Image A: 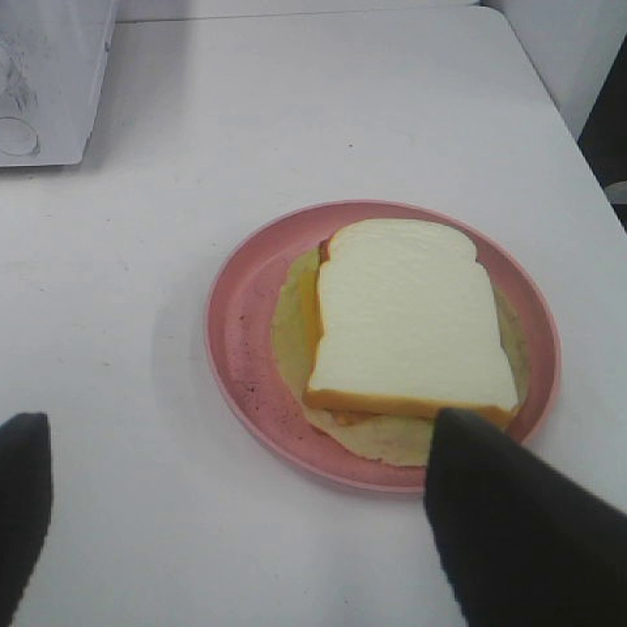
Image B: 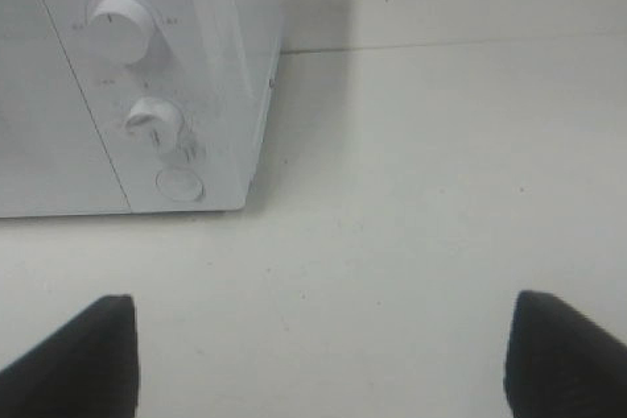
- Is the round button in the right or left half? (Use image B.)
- left
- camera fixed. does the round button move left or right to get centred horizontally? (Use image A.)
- right
